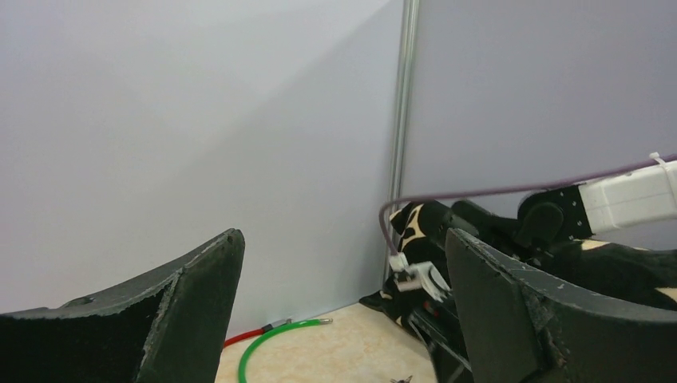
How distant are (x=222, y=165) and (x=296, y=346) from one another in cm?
39.9

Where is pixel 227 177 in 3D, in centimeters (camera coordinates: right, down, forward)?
(-23.2, -2.8, 68.4)

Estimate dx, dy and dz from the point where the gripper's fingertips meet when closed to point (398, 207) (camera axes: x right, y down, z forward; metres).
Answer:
(0.164, 0.030, 0.891)

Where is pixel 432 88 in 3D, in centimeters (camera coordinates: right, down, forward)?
(24.1, -28.3, 94.3)

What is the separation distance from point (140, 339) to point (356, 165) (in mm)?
862

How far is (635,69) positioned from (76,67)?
944 millimetres

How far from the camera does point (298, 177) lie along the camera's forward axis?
2.636 ft

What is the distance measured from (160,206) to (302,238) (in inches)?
12.98

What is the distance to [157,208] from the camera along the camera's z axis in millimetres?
603

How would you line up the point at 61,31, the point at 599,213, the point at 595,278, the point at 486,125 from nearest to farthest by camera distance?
the point at 599,213, the point at 61,31, the point at 595,278, the point at 486,125

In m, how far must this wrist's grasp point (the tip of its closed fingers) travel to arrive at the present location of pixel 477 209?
0.310

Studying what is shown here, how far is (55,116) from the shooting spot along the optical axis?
1.620 feet

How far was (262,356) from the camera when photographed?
66.7 cm

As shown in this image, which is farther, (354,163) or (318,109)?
(354,163)

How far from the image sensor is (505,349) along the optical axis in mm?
91

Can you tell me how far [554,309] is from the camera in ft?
0.230

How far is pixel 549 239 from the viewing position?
14.32 inches

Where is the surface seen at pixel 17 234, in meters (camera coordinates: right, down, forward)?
(-0.460, 0.061, 0.480)

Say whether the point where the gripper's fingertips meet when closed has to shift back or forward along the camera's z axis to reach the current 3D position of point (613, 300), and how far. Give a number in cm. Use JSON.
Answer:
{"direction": "back", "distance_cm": 7.3}

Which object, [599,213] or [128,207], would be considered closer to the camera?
[599,213]

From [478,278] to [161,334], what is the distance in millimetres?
91

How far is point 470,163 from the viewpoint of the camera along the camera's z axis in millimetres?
879

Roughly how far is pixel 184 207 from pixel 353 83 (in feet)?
1.660

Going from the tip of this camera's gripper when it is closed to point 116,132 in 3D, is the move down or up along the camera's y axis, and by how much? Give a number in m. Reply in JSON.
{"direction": "up", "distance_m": 0.114}

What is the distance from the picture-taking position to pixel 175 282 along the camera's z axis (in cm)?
8.9

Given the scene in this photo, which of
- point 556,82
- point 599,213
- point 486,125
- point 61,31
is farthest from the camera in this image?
point 486,125

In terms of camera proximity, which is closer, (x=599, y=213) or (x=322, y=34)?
(x=599, y=213)
